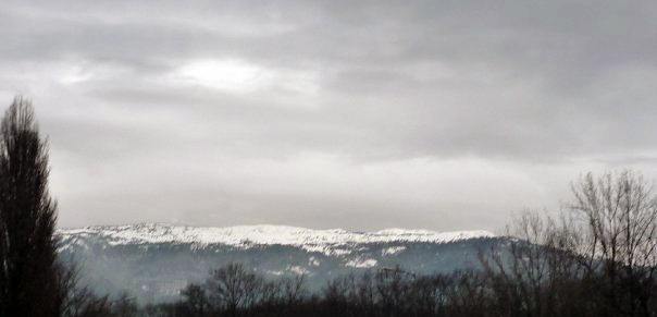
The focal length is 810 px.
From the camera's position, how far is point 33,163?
26.1 m

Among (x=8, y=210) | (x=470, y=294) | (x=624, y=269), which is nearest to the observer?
(x=8, y=210)

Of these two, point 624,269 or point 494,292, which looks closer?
point 624,269

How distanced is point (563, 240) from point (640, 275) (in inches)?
468

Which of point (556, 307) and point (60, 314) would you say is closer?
point (60, 314)

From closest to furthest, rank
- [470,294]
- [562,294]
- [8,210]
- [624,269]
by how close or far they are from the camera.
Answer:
[8,210], [624,269], [562,294], [470,294]

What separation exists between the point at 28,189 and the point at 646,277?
105 ft

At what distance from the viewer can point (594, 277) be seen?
4575 cm

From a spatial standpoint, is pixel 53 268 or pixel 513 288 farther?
pixel 513 288

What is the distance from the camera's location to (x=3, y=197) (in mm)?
25406

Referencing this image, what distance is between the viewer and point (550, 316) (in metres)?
50.9

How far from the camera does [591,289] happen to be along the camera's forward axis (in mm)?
44031

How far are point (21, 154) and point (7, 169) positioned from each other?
684mm

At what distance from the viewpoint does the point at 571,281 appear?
51938mm

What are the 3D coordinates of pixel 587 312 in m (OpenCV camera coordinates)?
(15.03, 8.88, 47.00)

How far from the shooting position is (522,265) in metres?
58.0

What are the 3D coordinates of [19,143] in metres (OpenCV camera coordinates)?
(-9.94, -0.49, 26.06)

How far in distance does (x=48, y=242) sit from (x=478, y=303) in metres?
40.6

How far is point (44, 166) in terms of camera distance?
26406 millimetres

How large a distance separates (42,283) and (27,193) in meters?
2.89

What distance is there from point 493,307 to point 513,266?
11.6 ft

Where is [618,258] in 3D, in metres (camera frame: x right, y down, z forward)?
(15.15, 5.23, 42.41)

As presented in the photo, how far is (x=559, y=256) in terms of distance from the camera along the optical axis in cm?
5412
